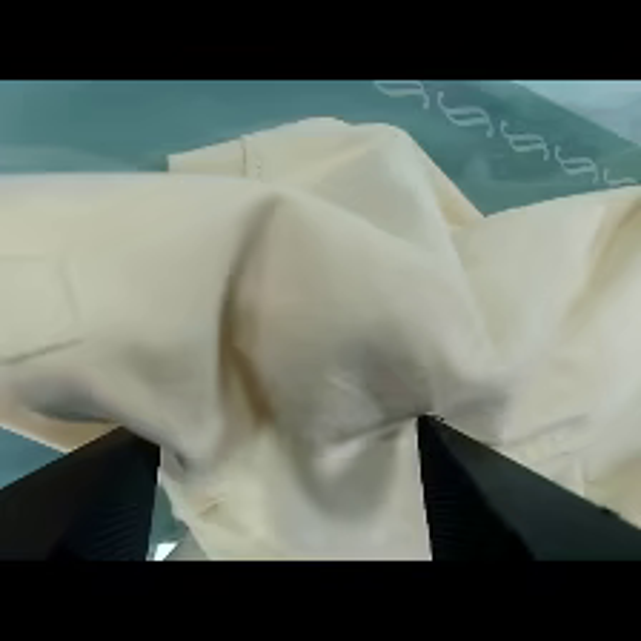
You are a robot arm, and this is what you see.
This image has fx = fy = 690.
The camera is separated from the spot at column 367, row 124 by 0.239 m.
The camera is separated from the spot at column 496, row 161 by 0.278 m.
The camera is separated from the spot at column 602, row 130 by 0.306 m.
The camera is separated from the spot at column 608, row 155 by 0.313 m.
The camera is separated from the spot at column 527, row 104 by 0.279 m.
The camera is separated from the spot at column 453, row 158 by 0.267 m.
